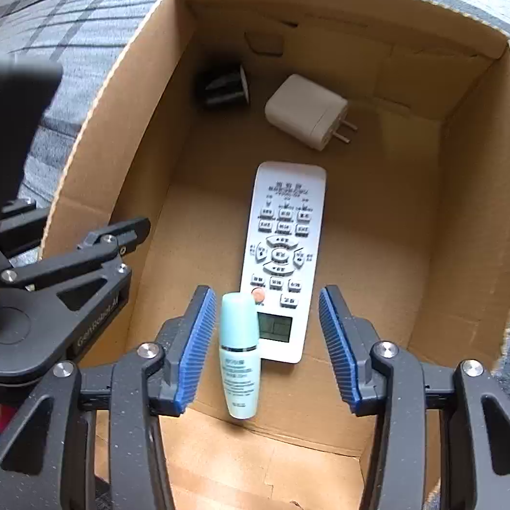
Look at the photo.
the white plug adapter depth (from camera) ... 0.203 meters
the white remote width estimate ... 0.046 meters
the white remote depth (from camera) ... 0.194 meters
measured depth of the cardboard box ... 0.202 meters
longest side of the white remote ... 0.133 meters
